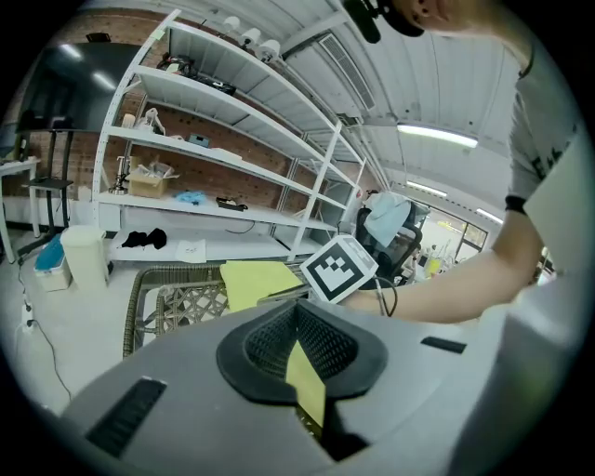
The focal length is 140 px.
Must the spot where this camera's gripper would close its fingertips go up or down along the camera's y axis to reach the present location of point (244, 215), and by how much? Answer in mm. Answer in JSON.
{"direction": "up", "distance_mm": 220}

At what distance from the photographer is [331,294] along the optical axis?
0.504 feet

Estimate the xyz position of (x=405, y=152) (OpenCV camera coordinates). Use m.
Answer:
(2.645, -1.947, 2.527)

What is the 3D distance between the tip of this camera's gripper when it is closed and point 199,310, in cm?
23.2

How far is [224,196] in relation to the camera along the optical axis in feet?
5.261

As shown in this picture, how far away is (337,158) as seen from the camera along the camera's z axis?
2.380 m

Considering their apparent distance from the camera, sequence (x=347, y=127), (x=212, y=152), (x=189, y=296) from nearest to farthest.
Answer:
(x=189, y=296) → (x=212, y=152) → (x=347, y=127)

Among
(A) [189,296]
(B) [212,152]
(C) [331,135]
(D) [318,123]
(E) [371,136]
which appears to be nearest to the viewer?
(A) [189,296]

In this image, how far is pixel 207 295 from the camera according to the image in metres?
0.256

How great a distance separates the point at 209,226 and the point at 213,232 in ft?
0.398

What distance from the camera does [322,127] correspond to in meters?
1.530

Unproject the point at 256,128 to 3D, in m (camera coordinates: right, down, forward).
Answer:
(-0.393, -1.076, 1.210)

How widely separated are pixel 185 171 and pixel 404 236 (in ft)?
6.748

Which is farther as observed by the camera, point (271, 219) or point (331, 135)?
point (331, 135)

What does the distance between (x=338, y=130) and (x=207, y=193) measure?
1781 millimetres

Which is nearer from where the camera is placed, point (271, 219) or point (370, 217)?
point (370, 217)

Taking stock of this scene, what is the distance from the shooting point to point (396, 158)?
3.033 meters

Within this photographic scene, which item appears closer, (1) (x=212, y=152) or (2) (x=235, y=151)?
(1) (x=212, y=152)

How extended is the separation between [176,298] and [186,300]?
0.021 m

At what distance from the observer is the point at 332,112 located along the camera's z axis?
188.0 centimetres

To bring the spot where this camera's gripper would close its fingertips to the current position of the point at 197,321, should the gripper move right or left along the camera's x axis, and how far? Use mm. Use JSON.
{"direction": "left", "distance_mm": 179}

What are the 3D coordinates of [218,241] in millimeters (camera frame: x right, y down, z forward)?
(-832, 83, 1410)

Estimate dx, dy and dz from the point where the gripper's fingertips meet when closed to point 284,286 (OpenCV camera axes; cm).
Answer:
(-3.4, 8.8, 24.8)

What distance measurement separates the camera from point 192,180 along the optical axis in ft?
4.218

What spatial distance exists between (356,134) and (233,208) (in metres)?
2.763

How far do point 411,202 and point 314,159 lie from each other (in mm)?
1294

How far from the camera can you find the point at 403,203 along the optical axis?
2.574 feet
